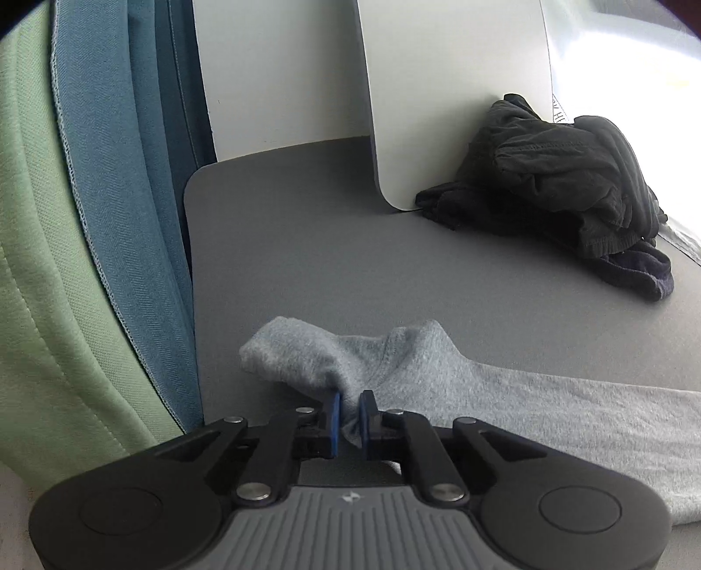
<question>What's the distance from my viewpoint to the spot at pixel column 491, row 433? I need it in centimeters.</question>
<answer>8.6 cm.</answer>
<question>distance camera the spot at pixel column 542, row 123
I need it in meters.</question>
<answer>0.250 m.</answer>
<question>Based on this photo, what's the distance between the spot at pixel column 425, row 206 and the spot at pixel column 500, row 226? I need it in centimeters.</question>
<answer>8.7 cm.</answer>
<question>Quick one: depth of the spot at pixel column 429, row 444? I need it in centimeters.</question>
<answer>8.2 cm.</answer>
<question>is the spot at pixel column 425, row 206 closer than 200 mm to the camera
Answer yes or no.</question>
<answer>No.</answer>
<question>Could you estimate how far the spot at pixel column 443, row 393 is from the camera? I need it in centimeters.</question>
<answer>17.6 cm.</answer>
